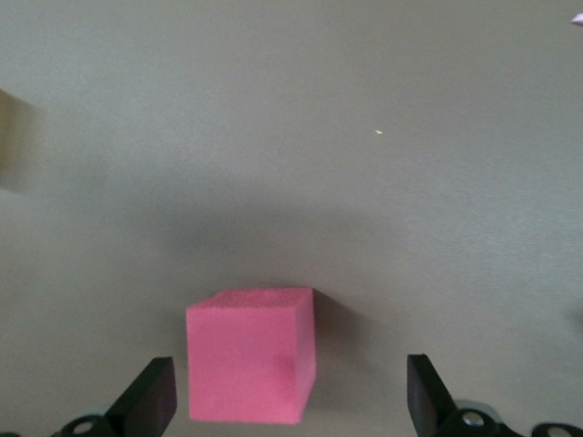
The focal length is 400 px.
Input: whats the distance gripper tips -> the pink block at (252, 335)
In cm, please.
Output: 4.2
